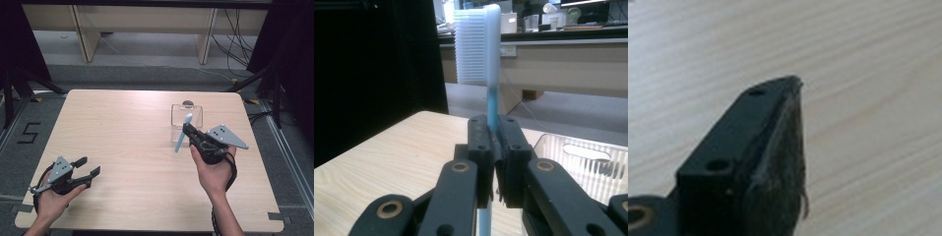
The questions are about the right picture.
> Checking: how far is the spot at x=814, y=123 from my camera right now in inches? Reply in plain English.
The camera is separated from the spot at x=814, y=123 by 8.5 inches.
> Could you figure out which of the spot at x=743, y=142 and the spot at x=716, y=37 is farther away? Reply in plain English.
Ranking the spot at x=743, y=142 and the spot at x=716, y=37 by depth, the farther comes out as the spot at x=716, y=37.
> Which object has the greater depth, the spot at x=824, y=61 or the spot at x=938, y=132? Reply in plain English.
Of the spot at x=824, y=61 and the spot at x=938, y=132, the more distant from the viewpoint is the spot at x=824, y=61.
> How far away does the spot at x=755, y=64 sit from the point where this was shot in inches? Reply in plain English.
From the lens, the spot at x=755, y=64 is about 9.7 inches away.
> Report the point-to-point distance between the spot at x=716, y=37 and the spot at x=743, y=142. I need it in inches. Reply in plain English.
The segment joining the spot at x=716, y=37 and the spot at x=743, y=142 has a length of 7.5 inches.
